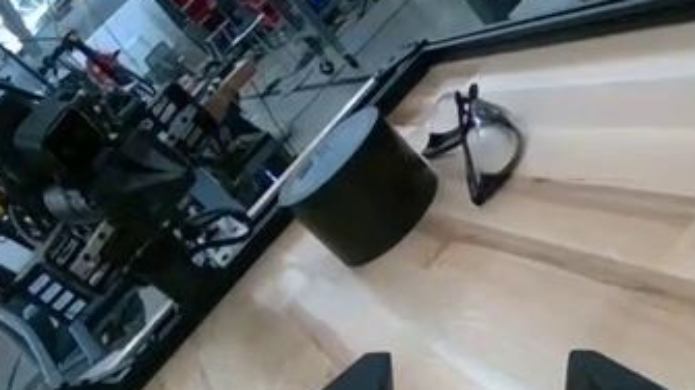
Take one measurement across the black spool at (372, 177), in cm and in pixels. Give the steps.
Physical span ≈ 9.6 cm
Opposite edges: (316, 234), (406, 144)
Apparent span = √((406 - 316)² + (234 - 144)²) = 127 px
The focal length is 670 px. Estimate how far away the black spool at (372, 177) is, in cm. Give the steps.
Depth = focal length · physical span / apparent span = 670 · 9.6 / 127 = 50.6 cm
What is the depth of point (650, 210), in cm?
33.5
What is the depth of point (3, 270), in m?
2.120
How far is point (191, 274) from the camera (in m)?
0.711
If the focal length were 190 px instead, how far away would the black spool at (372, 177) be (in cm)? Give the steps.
Depth = focal length · physical span / apparent span = 190 · 9.6 / 127 = 14.4 cm
